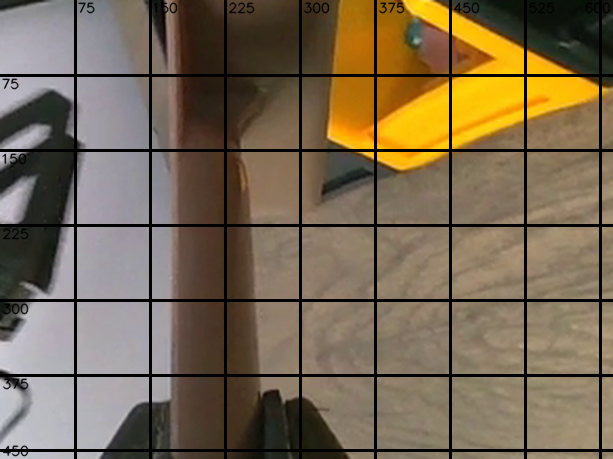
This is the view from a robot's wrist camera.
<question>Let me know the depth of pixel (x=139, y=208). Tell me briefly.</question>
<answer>Depth: 837 millimeters.</answer>
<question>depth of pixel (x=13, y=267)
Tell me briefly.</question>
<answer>Around 309 millimeters.</answer>
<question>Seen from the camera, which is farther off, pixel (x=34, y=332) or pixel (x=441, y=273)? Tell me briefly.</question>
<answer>Farther: pixel (x=34, y=332)</answer>
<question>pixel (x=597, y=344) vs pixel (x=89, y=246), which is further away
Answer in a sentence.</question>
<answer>Pixel (x=89, y=246) is further away.</answer>
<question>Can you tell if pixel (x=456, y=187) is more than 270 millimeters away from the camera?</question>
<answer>yes</answer>
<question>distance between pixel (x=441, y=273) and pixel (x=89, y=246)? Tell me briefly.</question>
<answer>Estimated: 487 millimeters.</answer>
